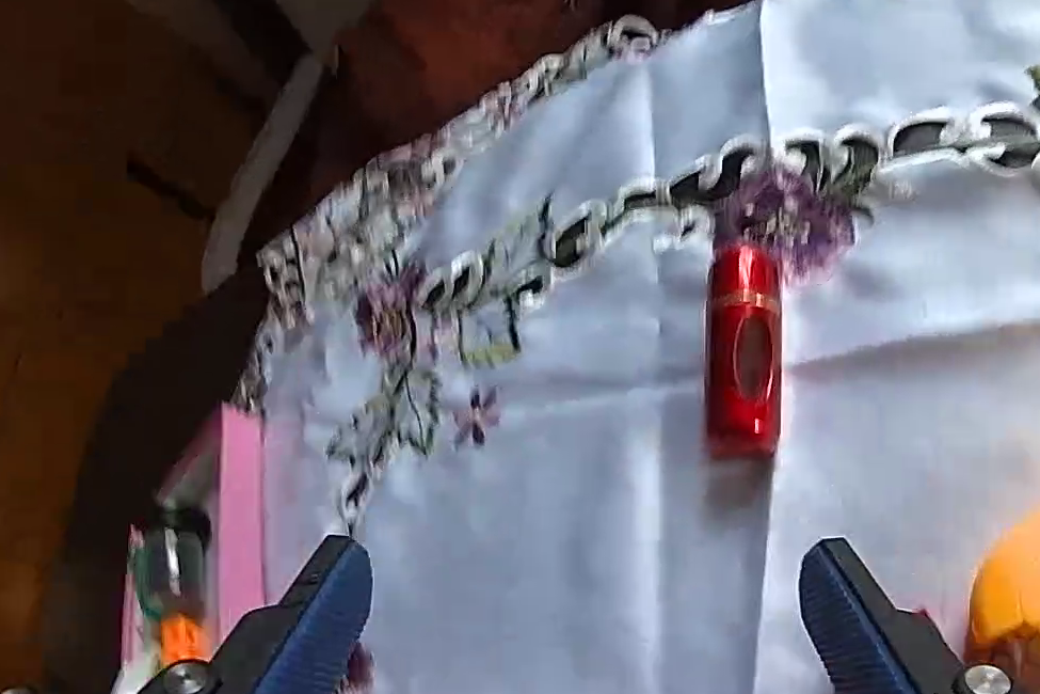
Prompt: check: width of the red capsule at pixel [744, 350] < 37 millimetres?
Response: yes

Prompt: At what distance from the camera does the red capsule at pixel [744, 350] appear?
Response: The camera is separated from the red capsule at pixel [744, 350] by 207 millimetres.

